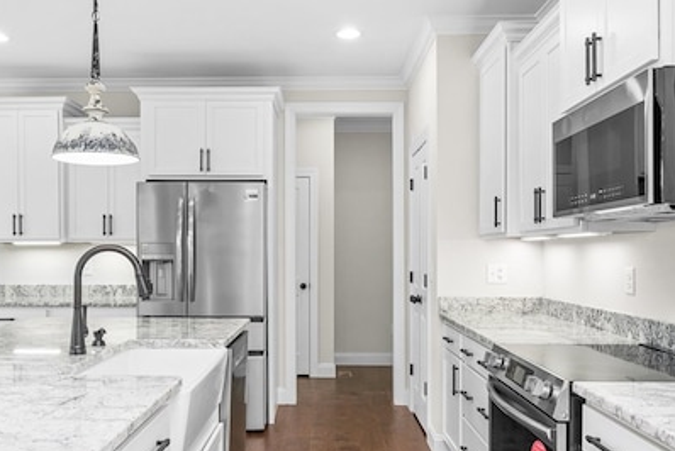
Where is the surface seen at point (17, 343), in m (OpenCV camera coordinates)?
(-1.30, 0.48, 2.41)

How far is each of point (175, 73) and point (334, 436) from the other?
3.15 m

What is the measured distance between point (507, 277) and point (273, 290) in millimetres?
1762

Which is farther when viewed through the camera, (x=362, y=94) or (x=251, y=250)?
(x=362, y=94)

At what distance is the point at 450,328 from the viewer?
12.1 ft

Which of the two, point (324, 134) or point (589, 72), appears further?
point (324, 134)

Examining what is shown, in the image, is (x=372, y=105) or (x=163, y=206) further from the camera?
(x=372, y=105)

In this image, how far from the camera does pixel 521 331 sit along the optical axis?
2.97 meters

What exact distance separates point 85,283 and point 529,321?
3648mm

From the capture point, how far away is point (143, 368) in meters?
2.51

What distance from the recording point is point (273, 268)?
15.1ft

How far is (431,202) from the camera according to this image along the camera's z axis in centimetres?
404

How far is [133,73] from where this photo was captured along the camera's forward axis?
505 centimetres

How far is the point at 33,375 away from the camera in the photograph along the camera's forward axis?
180 cm

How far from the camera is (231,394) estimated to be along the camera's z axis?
273 centimetres

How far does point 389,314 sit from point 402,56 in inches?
131

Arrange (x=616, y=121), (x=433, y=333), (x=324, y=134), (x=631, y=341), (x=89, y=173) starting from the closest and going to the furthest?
(x=616, y=121) → (x=631, y=341) → (x=433, y=333) → (x=89, y=173) → (x=324, y=134)

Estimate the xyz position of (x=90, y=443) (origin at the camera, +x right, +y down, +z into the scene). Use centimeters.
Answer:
(-49, 43, 117)

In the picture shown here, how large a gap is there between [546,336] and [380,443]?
1.75 meters

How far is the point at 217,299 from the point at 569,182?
106 inches

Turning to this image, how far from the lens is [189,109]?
4.62 meters

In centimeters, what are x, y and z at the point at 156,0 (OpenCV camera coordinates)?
(-108, -133, 365)

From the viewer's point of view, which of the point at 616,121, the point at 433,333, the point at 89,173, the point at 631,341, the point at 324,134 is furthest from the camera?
the point at 324,134
